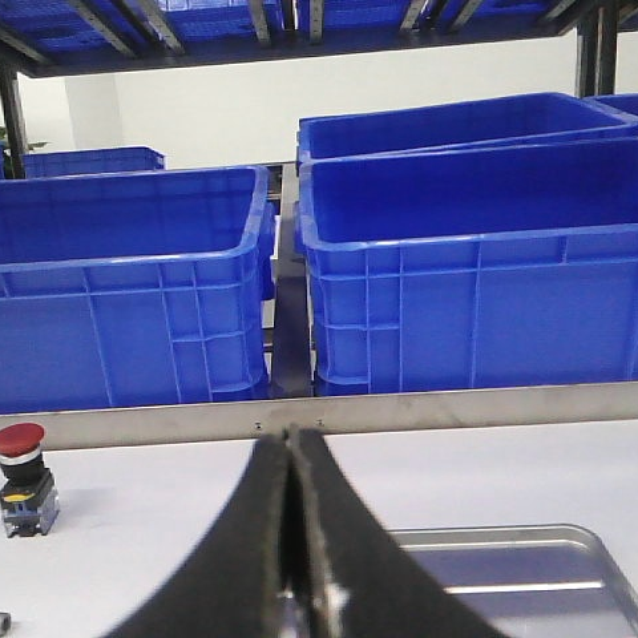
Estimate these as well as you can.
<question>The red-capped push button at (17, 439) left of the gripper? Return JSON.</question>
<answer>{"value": true}</answer>
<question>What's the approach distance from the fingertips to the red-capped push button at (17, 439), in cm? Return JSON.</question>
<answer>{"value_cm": 30.8}</answer>
